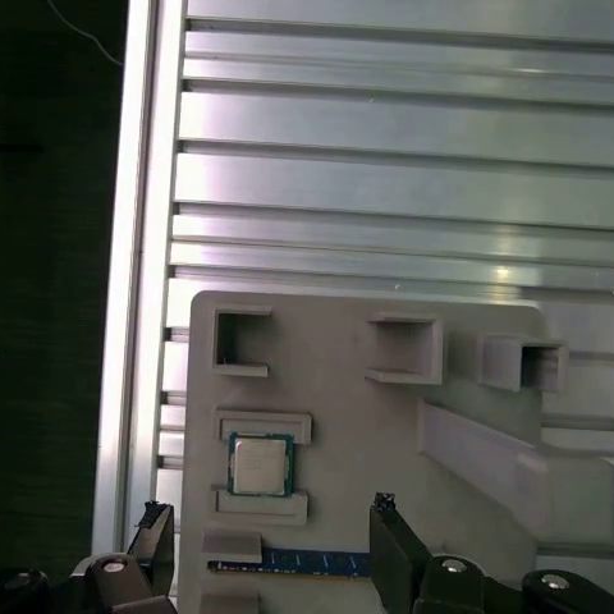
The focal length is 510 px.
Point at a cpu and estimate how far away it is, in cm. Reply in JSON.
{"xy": [260, 463], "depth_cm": 29.7}
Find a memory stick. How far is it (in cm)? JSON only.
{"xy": [311, 560], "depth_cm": 29.7}
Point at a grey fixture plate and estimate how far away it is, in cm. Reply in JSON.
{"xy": [344, 421], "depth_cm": 31.1}
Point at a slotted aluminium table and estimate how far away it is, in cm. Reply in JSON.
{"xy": [384, 166], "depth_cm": 32.2}
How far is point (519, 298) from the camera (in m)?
0.32
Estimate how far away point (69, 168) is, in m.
1.18
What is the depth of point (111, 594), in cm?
9.1
